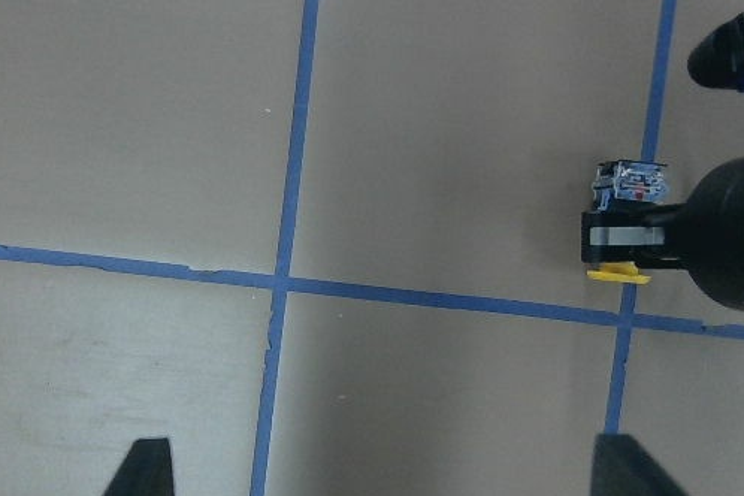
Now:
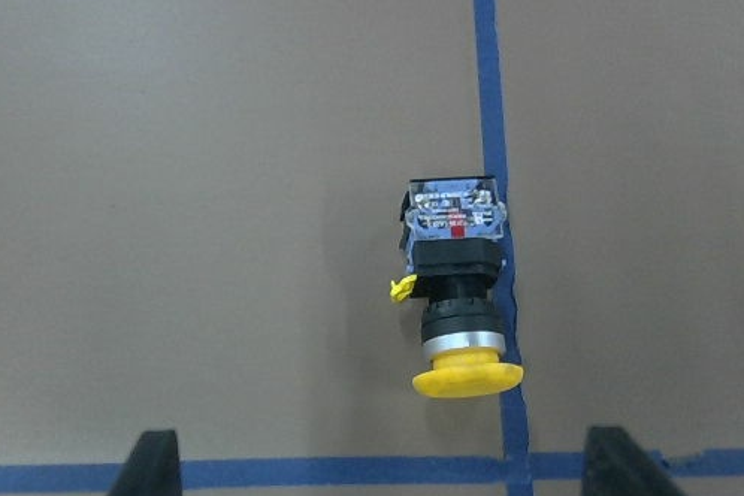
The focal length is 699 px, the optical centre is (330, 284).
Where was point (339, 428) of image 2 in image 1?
[534, 287]
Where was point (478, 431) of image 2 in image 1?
[608, 297]
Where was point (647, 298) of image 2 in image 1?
hidden
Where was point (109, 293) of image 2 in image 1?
[414, 194]
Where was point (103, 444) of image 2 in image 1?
[406, 279]
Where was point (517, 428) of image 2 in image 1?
[629, 299]
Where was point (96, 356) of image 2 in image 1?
[404, 230]
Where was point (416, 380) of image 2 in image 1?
[587, 271]
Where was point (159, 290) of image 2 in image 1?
[442, 196]
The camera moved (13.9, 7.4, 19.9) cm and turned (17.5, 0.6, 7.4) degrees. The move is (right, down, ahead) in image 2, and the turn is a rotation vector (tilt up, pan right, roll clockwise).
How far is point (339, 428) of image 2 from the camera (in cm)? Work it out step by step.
Match in image 1: (534, 287)
Lens distortion: small
Corrected for the turn = (534, 287) rotated by (-17.5, -0.6, -7.4) degrees = (548, 479)
Shift in x = 548 - 339 = 209 px
Pixels from centre = 548 - 330 = 218 px
Depth = (focal length * move right - pixels from centre * move ahead) / shift = (699 * 13.9 - 218 * 19.9) / 209 = (9716.1 - 4338.2) / 209 = 5377.9 / 209 = 25.7 cm
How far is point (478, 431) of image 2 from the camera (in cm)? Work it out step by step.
Match in image 1: (608, 297)
Lens distortion: small
Corrected for the turn = (608, 297) rotated by (-17.5, -0.6, -7.4) degrees = (626, 479)
Shift in x = 626 - 478 = 148 px
Pixels from centre = 626 - 330 = 296 px
Depth = (focal length * move right - pixels from centre * move ahead) / shift = (699 * 13.9 - 296 * 19.9) / 148 = (9716.1 - 5890.4) / 148 = 3825.7 / 148 = 25.8 cm
